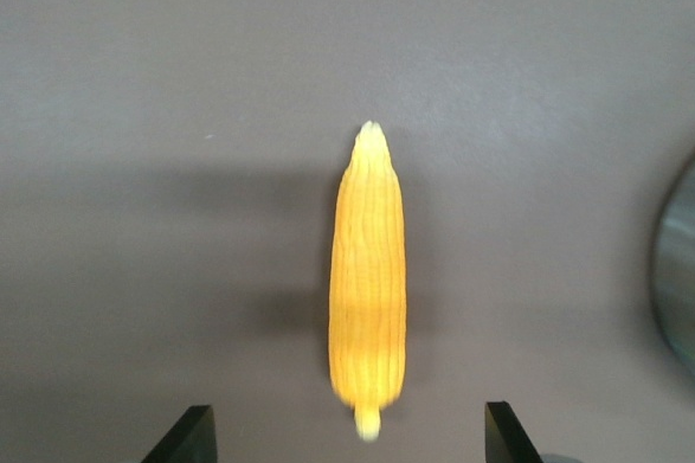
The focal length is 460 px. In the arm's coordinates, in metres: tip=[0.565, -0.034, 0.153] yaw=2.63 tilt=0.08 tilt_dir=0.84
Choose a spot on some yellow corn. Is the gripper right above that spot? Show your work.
Yellow corn: at (367, 291)
Spot straight below the gripper: (364, 308)
Gap right in the picture ≈ 0.002 m
Gap up in the picture ≈ 0.010 m
Picture right, in the arm's axes = (cos(yaw), sin(yaw)) = (cos(2.63), sin(2.63)) = (-0.872, 0.490)
Picture up, in the arm's axes = (-sin(yaw), cos(yaw)) = (-0.490, -0.872)
Move = gap right * picture right + gap up * picture up = 0.002 * (-0.872, 0.490) + 0.010 * (-0.490, -0.872) = (-0.007, -0.008) m
Goal = tip + move = (0.565, -0.034) + (-0.007, -0.008) = (0.558, -0.042) m
Length of the move = sqrt((-0.007)^2 + (-0.008)^2) = 0.011 m
Lined up (within 0.02 m)? 0.011 < 0.02, so yes
